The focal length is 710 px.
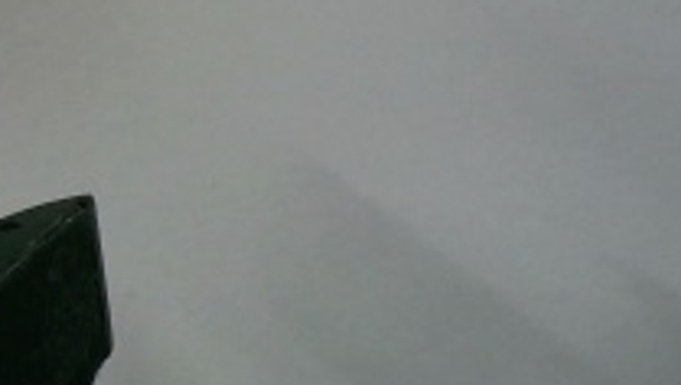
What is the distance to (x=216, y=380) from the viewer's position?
0.428 feet

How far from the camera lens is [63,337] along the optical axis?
80 mm

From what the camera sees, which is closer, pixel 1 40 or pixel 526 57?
pixel 526 57

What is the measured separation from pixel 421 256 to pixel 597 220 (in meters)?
0.033

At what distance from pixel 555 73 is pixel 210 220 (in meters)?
0.077

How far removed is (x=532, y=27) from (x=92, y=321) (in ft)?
0.355

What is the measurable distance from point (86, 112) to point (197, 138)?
30 mm

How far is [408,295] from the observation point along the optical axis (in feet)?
0.425

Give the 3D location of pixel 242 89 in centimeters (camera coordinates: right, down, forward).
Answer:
(-2.2, -2.3, 16.0)

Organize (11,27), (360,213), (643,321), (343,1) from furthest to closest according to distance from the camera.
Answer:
(11,27) → (343,1) → (360,213) → (643,321)

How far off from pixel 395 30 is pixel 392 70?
0.011 m

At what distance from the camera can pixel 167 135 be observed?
0.159 m

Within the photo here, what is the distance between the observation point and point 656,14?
5.71 inches

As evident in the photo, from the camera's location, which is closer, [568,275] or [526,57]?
[568,275]

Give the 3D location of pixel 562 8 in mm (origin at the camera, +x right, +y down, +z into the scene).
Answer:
(48, -40, 151)

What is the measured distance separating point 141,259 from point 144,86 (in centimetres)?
4.4

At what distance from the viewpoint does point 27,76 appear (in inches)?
6.95

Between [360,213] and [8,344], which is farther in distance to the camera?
[360,213]

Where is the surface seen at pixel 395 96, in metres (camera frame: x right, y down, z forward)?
(0.012, -0.021, 0.150)

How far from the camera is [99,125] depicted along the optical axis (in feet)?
0.539

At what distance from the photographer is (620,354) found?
11.7 cm

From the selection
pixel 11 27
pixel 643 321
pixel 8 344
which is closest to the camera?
pixel 8 344

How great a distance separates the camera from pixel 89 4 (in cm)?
18.4
